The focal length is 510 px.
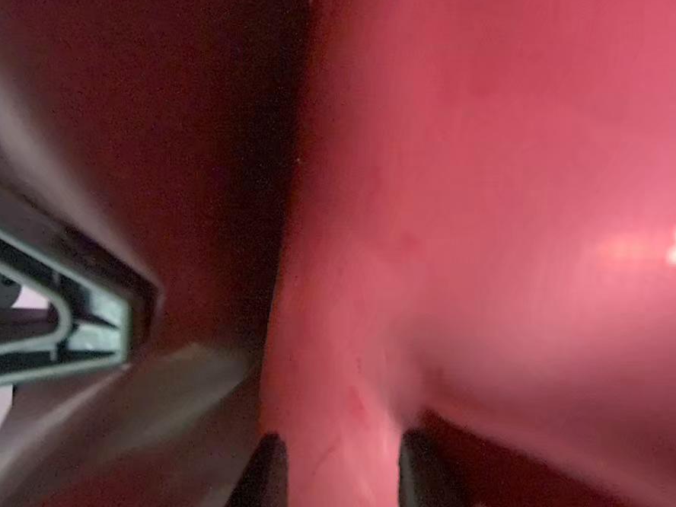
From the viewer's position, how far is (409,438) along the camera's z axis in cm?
9.4

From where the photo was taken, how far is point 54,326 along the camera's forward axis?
108 millimetres

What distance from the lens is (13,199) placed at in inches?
4.06

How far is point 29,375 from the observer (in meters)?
0.109

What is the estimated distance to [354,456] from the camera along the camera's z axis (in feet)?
0.397

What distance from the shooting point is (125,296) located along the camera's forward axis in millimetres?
103

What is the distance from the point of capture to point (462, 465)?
0.099 m

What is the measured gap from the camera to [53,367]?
0.108 m

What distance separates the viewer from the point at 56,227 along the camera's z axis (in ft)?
0.340

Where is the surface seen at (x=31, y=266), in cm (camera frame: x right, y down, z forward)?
(-6.0, 0.2, 10.3)
